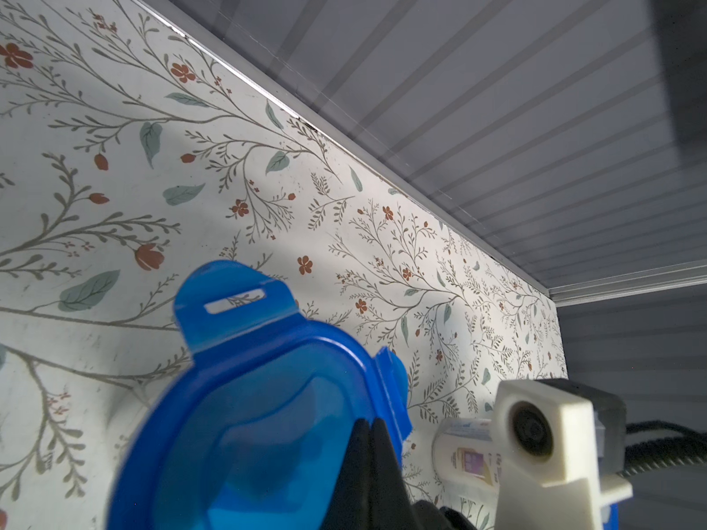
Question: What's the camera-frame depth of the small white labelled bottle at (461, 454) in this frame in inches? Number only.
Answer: 11.6

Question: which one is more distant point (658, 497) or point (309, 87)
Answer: point (658, 497)

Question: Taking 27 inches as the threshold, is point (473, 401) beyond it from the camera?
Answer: no

